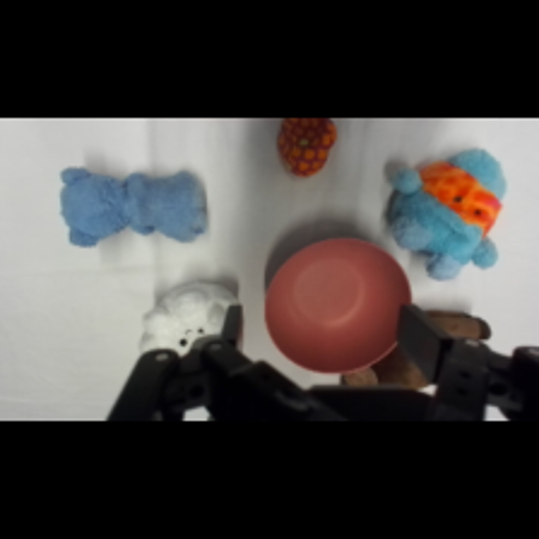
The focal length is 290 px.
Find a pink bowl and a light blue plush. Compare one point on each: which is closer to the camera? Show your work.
Pink bowl: at (333, 306), depth ≈ 41.0 cm
Light blue plush: at (95, 205), depth ≈ 30.7 cm
Depths: 30.7 < 41.0
Closer: light blue plush
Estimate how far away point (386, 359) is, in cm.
40.4
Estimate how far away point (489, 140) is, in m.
0.353
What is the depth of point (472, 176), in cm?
31.1
